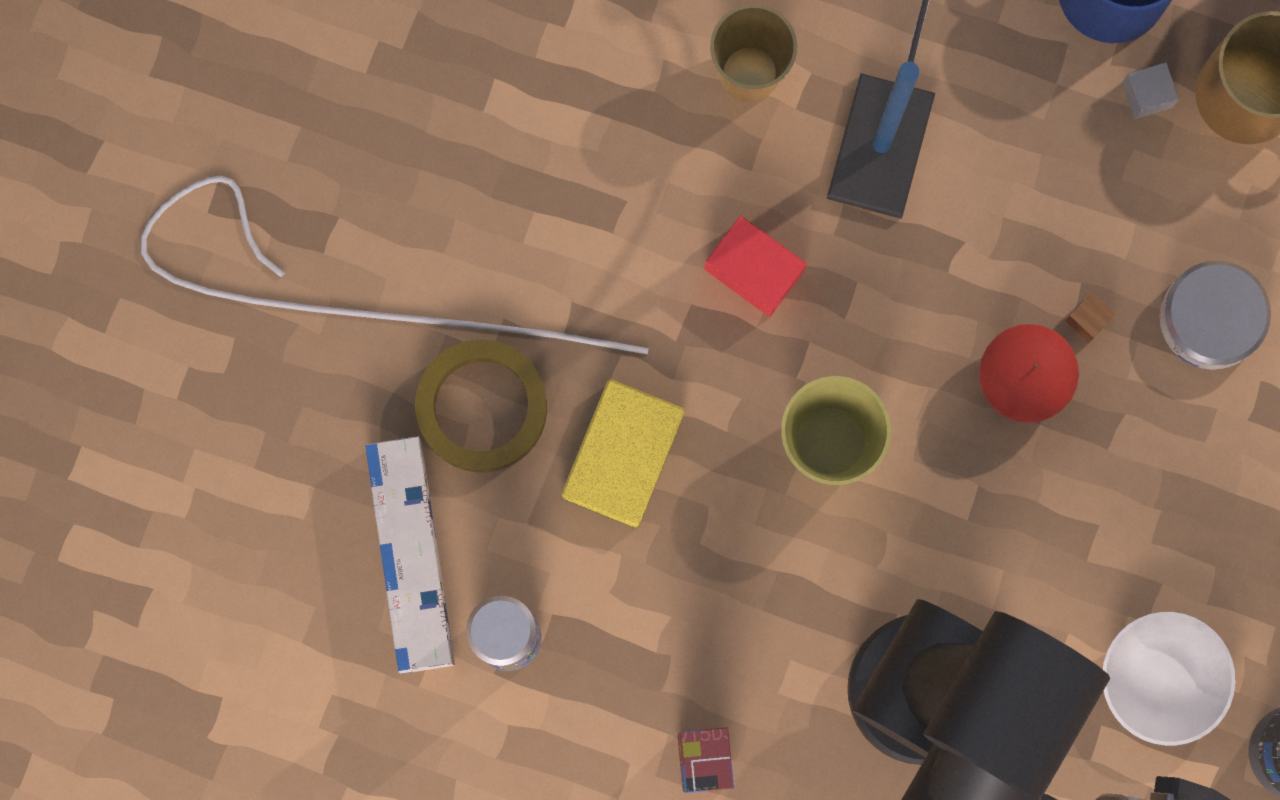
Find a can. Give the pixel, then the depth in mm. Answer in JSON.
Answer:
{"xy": [503, 633], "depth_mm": 2238}

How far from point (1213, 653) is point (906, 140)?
481 millimetres

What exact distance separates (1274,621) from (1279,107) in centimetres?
42.1

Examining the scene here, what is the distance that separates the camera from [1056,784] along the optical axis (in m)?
2.356

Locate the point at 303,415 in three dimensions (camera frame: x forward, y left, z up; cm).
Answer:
(239.4, 27.3, -1.3)

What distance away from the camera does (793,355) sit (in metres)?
2.399

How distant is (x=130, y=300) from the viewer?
240.6 centimetres

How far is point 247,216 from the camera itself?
2414mm

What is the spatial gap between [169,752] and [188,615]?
0.362ft

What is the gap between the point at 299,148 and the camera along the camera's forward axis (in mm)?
2421

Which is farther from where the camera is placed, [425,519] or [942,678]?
[425,519]

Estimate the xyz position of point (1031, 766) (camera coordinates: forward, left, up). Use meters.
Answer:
(1.989, -0.264, -0.247)

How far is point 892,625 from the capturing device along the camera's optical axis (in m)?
2.337

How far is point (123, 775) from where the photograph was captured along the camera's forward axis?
2358mm

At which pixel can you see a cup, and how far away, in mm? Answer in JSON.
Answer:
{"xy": [752, 51], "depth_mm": 2426}

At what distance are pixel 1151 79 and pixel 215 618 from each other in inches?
34.37

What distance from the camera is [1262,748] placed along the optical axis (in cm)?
230.6

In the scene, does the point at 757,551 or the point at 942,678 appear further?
the point at 757,551
